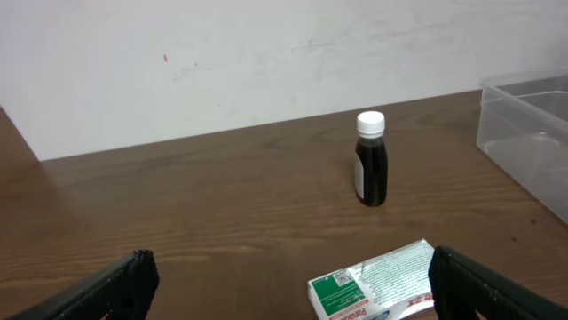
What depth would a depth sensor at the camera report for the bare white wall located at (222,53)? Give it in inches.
21.3 in
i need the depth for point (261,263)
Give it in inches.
12.2 in
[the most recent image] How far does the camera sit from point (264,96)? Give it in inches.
23.1 in
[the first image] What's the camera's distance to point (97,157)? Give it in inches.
24.0 in
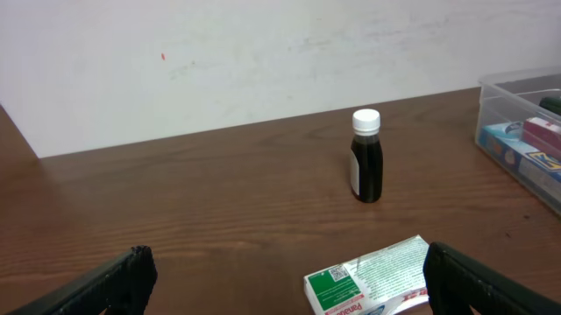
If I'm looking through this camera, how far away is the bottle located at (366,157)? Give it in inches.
12.9 in
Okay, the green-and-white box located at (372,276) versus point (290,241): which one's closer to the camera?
the green-and-white box located at (372,276)
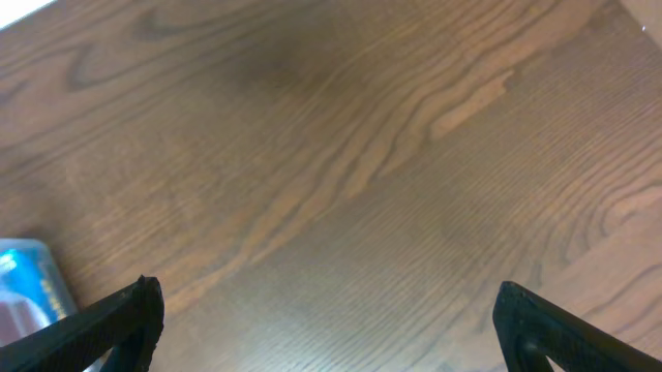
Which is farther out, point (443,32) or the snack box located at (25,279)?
point (443,32)
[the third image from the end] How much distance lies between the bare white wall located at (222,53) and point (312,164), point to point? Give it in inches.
10.8 in
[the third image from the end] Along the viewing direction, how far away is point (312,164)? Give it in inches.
18.1 in
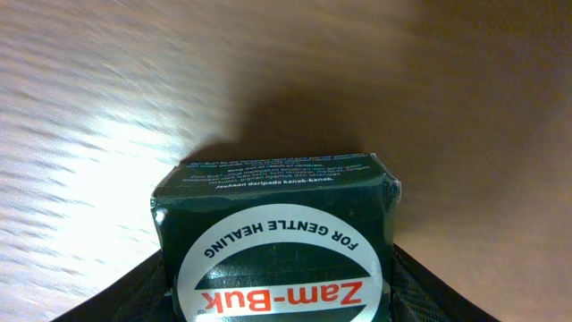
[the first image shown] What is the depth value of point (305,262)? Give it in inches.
11.9 in
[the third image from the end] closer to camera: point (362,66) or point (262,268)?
point (262,268)
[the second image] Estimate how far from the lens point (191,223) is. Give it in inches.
14.8 in
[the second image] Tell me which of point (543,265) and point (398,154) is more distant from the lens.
point (398,154)
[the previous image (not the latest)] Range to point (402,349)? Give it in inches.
12.6 in
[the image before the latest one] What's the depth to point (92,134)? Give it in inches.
13.3 in
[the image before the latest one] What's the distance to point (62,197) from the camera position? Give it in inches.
12.9 in
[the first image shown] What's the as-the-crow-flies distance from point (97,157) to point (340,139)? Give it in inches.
20.0 in
